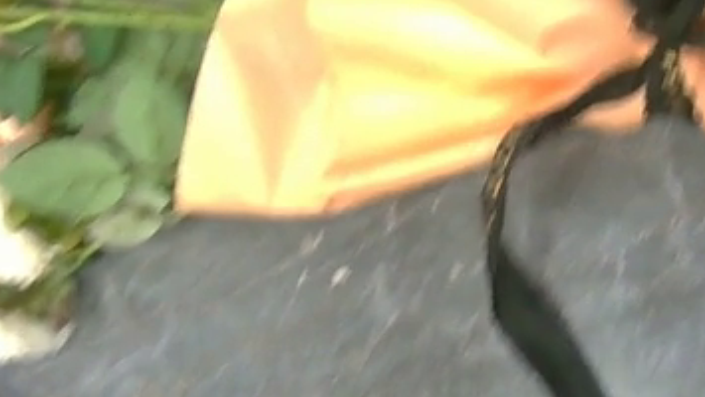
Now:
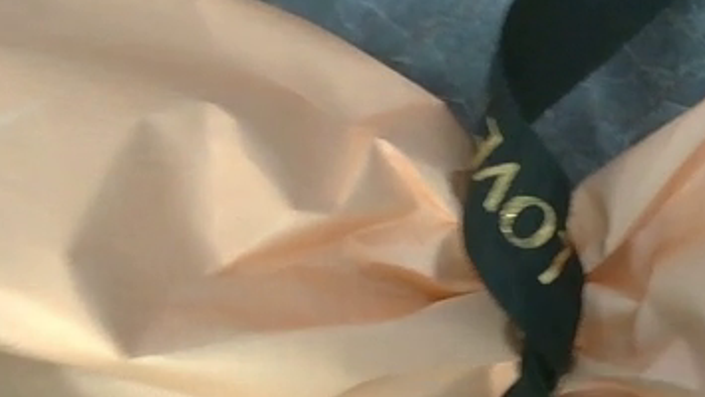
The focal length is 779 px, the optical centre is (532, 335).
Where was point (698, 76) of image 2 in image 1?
out of view
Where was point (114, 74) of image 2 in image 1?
out of view
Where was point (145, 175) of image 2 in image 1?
out of view
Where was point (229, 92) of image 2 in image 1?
out of view
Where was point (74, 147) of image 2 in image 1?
out of view
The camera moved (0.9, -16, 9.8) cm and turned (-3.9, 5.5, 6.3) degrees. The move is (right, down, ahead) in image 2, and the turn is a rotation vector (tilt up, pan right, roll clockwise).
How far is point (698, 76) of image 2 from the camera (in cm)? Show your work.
Same point in image 1: out of view, so can't triangulate
Estimated depth ~ 19.2 cm
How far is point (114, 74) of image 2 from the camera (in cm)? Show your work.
Same point in image 1: out of view, so can't triangulate
Estimated depth ~ 15.1 cm
